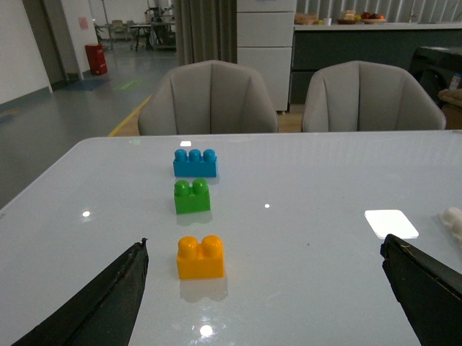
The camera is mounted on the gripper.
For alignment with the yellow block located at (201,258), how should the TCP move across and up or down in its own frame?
left by 4.8 centimeters; down by 21.4 centimeters
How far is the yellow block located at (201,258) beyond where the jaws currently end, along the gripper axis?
19.8 centimeters
